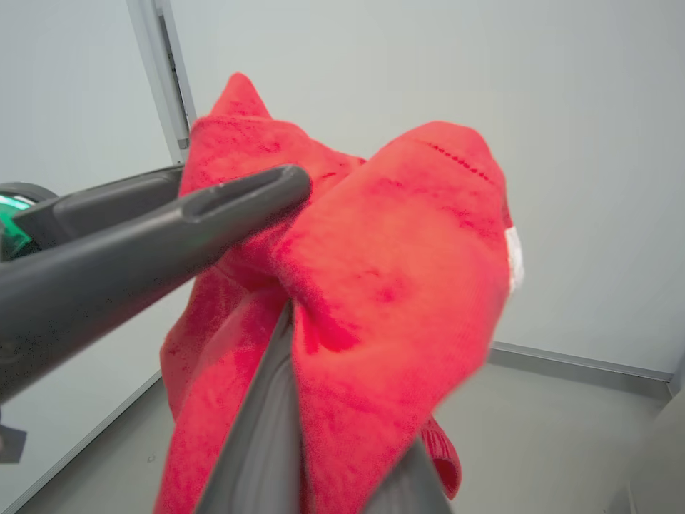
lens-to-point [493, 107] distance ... 53.7 cm.
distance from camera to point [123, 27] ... 53.4 cm.
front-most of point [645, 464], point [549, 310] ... Point [645, 464].
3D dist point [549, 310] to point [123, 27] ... 87.5 cm.
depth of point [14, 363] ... 7.1 cm.
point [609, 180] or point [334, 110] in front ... Point [609, 180].
